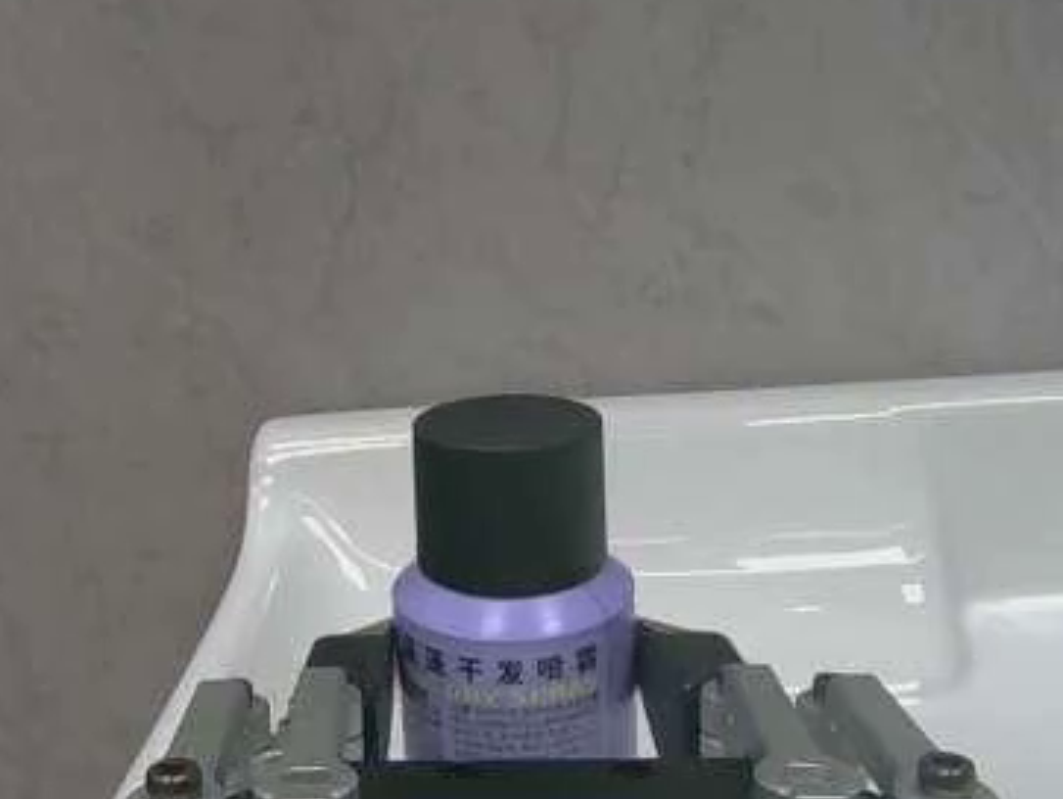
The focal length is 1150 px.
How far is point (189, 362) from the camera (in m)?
0.384
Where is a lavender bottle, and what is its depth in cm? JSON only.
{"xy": [509, 597], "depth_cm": 19.1}
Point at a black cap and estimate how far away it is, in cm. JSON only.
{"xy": [509, 465], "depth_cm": 18.7}
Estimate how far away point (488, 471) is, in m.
0.188
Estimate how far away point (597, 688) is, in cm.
19.4
